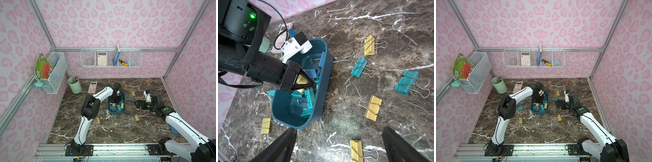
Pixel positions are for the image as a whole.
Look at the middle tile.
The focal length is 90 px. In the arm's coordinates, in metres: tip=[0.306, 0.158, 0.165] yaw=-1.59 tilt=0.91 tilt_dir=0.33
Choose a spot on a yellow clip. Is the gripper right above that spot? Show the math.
Yellow clip: pixel (355, 150)
Where the gripper would land: (362, 125)
Offset right in the image ~ -0.016 m
Offset up in the image ~ -0.048 m
Image right, in the arm's axes = (cos(yaw), sin(yaw)) = (cos(-1.59), sin(-1.59)) = (-0.019, -1.000)
Image up, in the arm's axes = (-sin(yaw), cos(yaw)) = (1.000, -0.019)
Move = offset right * image right + offset up * image up = -0.016 * (-0.019, -1.000) + (-0.048) * (1.000, -0.019) = (-0.048, 0.017) m
Target = tip + move = (0.306, 0.158) + (-0.048, 0.017) = (0.258, 0.175) m
Distance to move = sqrt((-0.048)**2 + 0.017**2) = 0.051 m
Lined up (within 0.02 m)? 0.051 >= 0.02, so no
